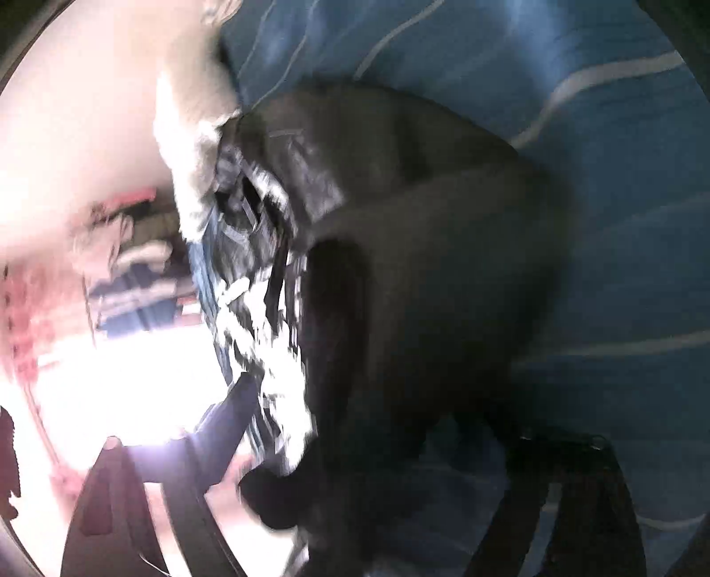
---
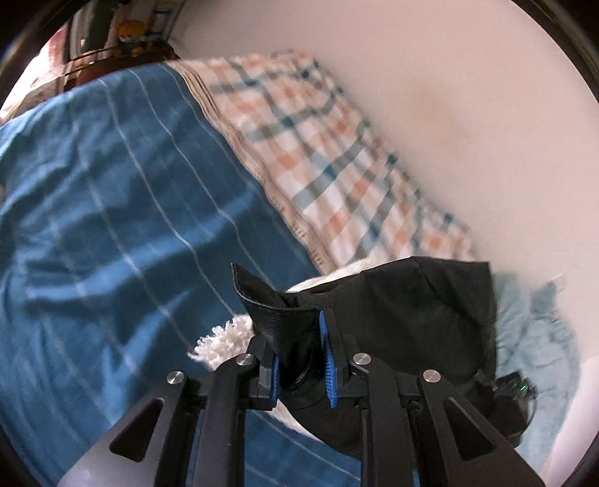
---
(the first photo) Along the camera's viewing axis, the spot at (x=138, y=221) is 4.4 ft out.
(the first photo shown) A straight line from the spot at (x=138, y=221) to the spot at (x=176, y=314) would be 2.3 ft long.
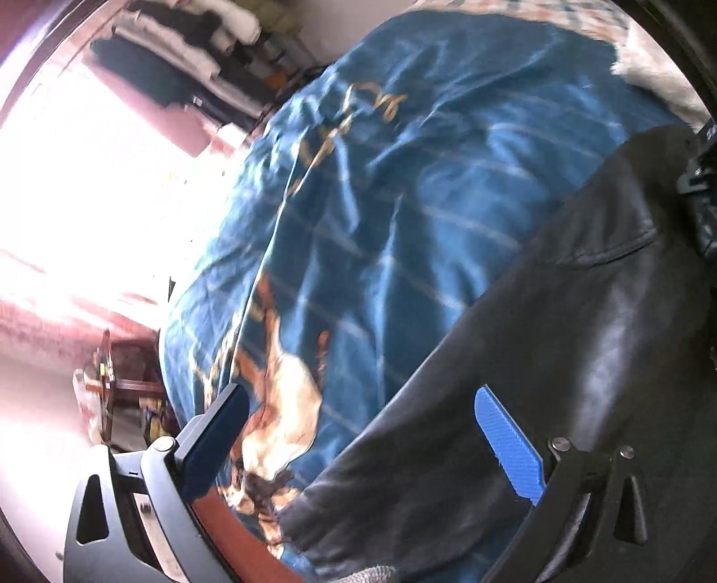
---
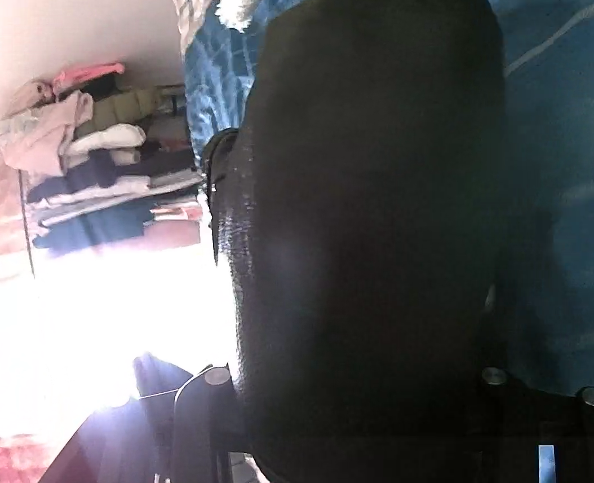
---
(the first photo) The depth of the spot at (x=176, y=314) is 5.2 ft.
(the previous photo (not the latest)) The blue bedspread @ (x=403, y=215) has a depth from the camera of 0.8 ft.
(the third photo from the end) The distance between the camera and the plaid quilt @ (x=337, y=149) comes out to 1.8 ft.
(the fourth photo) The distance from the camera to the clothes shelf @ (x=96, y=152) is 4.9 ft.
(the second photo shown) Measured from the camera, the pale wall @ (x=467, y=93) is 1.6 ft away.
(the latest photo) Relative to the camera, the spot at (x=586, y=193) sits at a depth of 0.4 ft.
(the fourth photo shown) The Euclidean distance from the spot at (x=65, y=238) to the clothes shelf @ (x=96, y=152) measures 1.5 ft.
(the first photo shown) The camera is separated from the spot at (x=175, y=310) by 5.1 ft.
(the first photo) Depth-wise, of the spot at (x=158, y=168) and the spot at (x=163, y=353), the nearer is the spot at (x=158, y=168).
